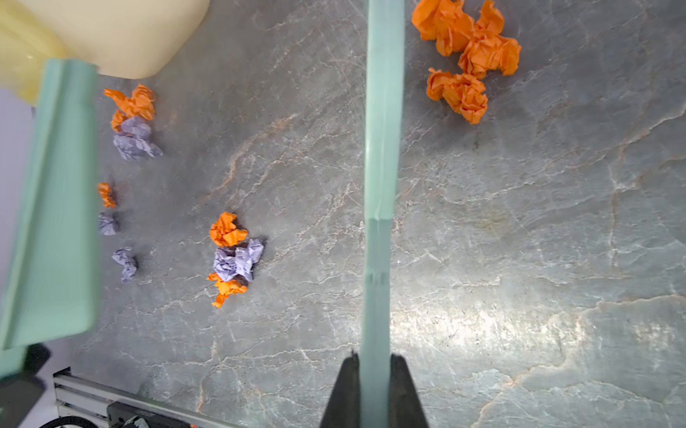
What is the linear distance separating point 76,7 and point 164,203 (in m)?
0.206

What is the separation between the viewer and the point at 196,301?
0.406 metres

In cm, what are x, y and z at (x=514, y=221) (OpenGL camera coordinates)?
(11.5, -0.5, -20.3)

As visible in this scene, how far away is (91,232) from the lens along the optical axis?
0.461 ft

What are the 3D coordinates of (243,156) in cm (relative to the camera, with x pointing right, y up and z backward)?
(-10.1, 5.7, -33.5)

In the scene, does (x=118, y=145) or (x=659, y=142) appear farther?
(x=118, y=145)

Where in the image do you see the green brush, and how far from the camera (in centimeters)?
(383,119), 8.3 centimeters

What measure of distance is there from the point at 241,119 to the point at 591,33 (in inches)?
11.66

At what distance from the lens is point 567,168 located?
0.599 ft

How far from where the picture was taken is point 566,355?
0.195 metres

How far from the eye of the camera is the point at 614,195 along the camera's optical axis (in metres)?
0.171

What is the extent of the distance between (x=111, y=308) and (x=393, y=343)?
474mm

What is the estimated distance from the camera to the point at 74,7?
0.275 m

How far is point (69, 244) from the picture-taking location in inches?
5.38

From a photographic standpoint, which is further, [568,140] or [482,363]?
[482,363]

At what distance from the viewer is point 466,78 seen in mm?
192

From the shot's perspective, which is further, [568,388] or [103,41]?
[103,41]

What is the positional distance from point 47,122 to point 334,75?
19.0cm
